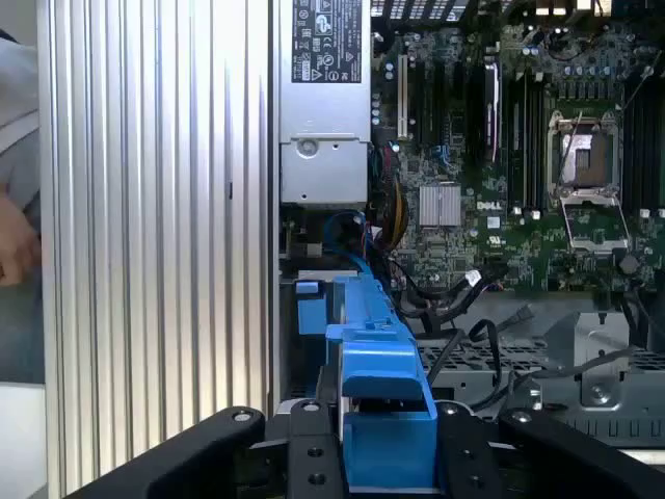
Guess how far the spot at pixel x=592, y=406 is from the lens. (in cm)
Approx. 36.5 cm.
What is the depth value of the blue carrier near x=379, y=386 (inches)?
Approx. 4.0 in.
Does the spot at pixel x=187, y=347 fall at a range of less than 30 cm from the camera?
No.
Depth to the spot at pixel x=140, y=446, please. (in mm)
Approx. 480 mm.
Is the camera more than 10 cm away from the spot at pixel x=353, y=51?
Yes.
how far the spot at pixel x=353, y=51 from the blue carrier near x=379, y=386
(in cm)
Approx. 26.1 cm.
